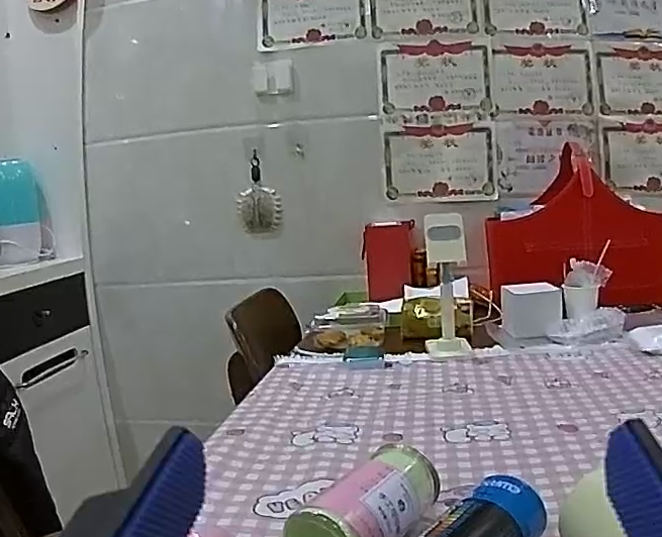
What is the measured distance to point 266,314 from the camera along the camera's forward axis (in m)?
1.25

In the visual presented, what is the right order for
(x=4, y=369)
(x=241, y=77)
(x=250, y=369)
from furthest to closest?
(x=241, y=77) → (x=4, y=369) → (x=250, y=369)

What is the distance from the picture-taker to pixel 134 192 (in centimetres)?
160.6

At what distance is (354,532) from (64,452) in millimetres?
1304

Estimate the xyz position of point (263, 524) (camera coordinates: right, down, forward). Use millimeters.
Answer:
(-63, 221, 508)

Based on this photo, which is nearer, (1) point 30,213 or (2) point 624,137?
(2) point 624,137

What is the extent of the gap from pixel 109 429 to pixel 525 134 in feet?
4.52

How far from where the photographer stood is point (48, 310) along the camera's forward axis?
1453mm

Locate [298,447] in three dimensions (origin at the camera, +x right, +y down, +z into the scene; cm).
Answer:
(-3.8, 19.9, 67.4)

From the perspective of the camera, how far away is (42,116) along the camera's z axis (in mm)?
1596

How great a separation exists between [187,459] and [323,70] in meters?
1.48

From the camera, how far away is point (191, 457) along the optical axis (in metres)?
0.11

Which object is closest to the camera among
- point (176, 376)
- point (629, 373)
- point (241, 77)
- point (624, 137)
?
point (629, 373)

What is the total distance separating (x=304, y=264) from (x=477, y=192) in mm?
461

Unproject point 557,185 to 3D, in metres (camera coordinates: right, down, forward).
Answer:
(0.530, -0.198, 1.391)

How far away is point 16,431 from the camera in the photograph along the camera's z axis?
0.99 metres

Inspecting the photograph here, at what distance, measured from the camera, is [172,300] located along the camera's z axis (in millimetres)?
1621

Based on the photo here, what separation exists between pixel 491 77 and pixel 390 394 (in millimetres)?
925

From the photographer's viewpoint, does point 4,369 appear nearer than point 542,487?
No

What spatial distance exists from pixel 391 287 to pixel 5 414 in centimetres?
84.1

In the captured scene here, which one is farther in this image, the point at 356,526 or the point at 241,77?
the point at 241,77

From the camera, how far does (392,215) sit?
59.35 inches

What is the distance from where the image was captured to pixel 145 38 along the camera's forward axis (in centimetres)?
155.5
